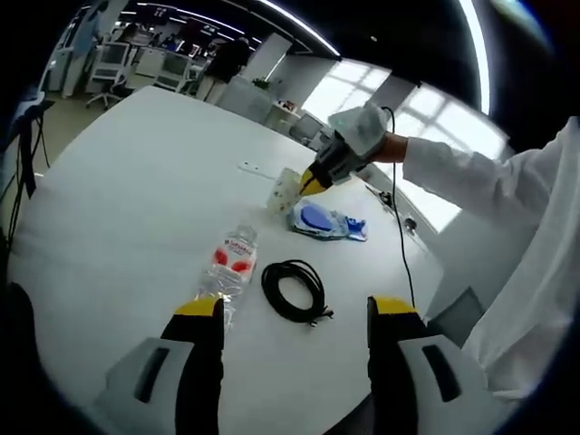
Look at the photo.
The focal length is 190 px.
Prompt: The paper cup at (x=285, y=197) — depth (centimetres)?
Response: about 36.1cm

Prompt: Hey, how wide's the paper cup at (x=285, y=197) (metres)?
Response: about 0.052m

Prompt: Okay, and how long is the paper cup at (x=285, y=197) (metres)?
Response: about 0.089m

